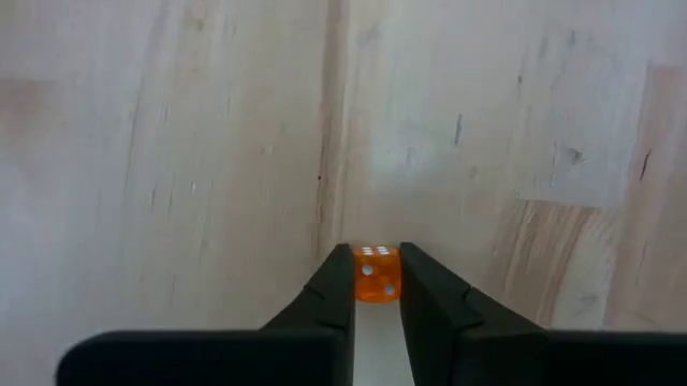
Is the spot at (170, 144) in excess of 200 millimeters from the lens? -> No
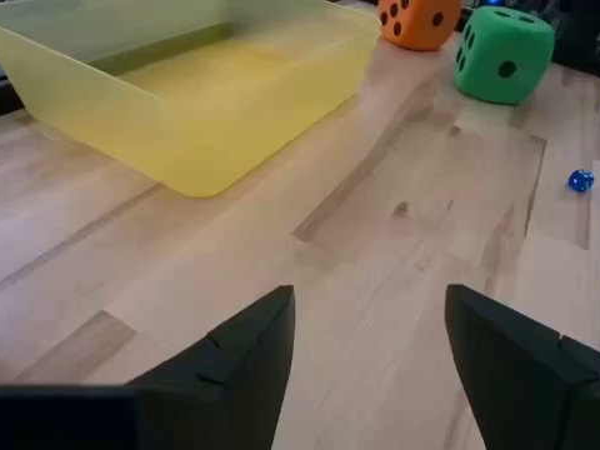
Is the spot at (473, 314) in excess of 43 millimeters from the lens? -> Yes
